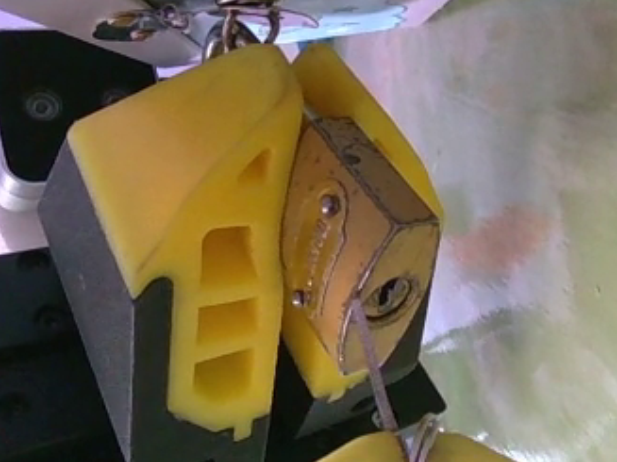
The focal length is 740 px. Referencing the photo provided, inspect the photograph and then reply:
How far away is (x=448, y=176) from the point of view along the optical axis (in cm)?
21.0

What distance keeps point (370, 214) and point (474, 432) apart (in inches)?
5.96

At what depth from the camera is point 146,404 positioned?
4.71 inches

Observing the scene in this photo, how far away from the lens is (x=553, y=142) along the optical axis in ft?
0.45

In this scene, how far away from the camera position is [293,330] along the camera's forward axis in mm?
133

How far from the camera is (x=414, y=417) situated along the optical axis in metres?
0.17

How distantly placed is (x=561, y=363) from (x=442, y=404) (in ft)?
0.11

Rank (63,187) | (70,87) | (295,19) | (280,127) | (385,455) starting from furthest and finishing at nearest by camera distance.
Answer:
(70,87) > (295,19) > (63,187) > (280,127) > (385,455)

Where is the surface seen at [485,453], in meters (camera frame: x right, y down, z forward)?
(0.020, 0.026, 0.084)

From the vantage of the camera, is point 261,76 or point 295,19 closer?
point 261,76

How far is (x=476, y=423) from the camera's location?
0.23m

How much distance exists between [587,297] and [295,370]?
0.186 ft

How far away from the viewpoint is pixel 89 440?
6.01 inches

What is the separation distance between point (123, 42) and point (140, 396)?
7.0 cm

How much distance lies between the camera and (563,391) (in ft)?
0.51

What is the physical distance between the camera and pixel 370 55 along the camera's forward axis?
0.938 feet

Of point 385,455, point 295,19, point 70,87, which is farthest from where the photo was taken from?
point 70,87

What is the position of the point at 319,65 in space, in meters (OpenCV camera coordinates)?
(0.002, -0.026, 0.115)

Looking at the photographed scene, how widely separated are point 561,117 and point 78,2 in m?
0.08

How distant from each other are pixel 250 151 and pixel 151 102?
20 mm

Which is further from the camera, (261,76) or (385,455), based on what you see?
(261,76)

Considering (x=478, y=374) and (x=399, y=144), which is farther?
(x=478, y=374)

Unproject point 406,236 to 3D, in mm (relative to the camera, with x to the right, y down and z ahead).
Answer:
(14, 1, 105)
